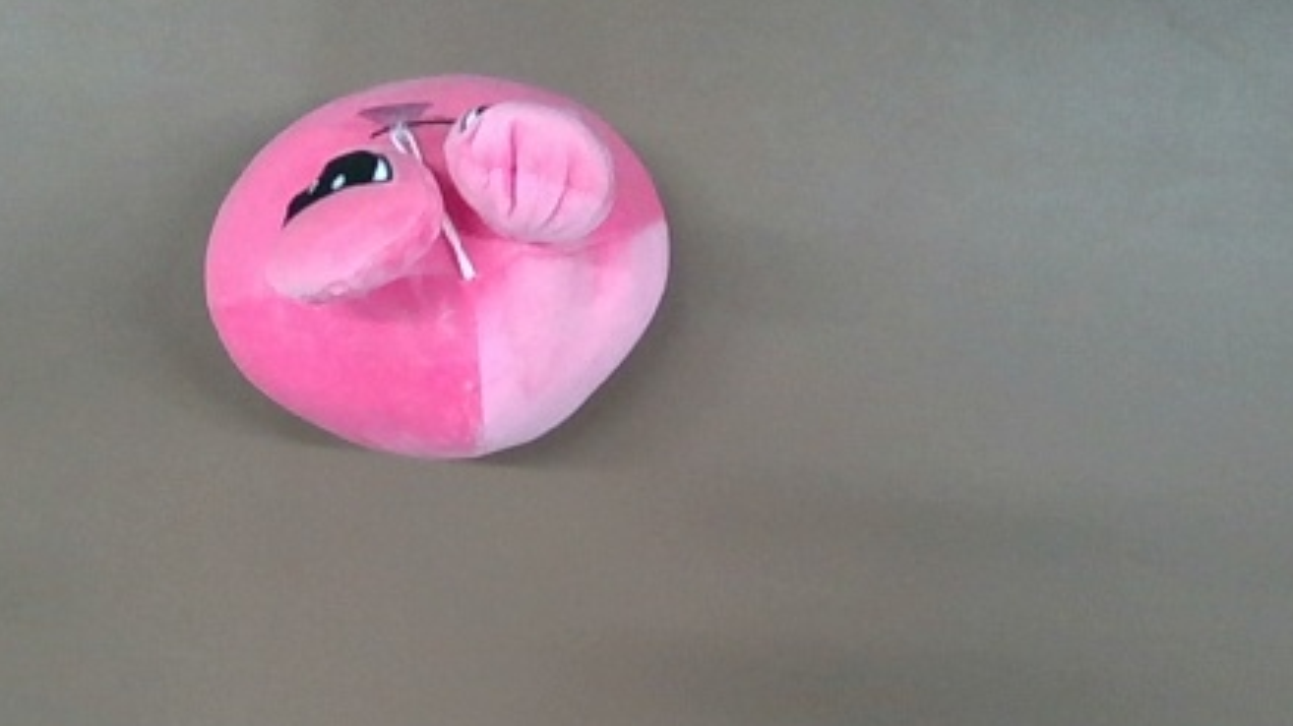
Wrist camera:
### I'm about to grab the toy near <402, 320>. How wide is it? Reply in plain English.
It measures about 183 mm.

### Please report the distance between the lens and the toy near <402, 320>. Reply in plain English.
Roughly 411 mm.

